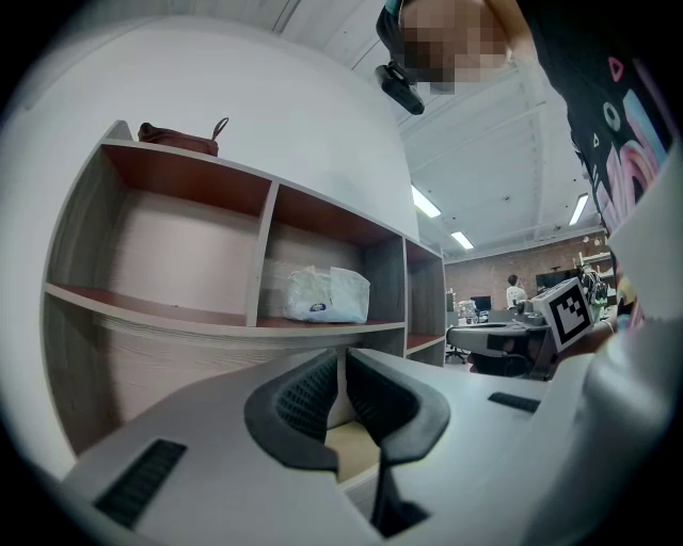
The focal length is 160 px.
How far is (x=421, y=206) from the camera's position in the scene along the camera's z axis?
2.78 m

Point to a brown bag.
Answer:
[178, 137]

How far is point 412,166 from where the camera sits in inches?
78.26

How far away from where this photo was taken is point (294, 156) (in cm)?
37.3

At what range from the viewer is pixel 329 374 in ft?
0.30

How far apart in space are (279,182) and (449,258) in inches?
223.60

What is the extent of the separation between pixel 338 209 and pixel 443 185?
288.0 cm

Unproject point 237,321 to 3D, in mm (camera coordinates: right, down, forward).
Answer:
(-142, 67, 190)

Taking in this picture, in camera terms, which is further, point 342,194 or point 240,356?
point 342,194

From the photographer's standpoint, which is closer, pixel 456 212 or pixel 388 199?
pixel 388 199

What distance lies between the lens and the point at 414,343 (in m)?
0.40

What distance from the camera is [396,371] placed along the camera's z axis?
7.1cm

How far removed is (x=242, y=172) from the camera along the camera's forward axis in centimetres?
18.4

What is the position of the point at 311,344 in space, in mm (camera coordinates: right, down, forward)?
(-72, 168, 347)

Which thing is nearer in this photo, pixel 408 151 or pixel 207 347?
pixel 207 347

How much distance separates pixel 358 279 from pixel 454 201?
3.32 meters

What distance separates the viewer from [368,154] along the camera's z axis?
59.4 centimetres

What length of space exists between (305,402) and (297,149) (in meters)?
0.53
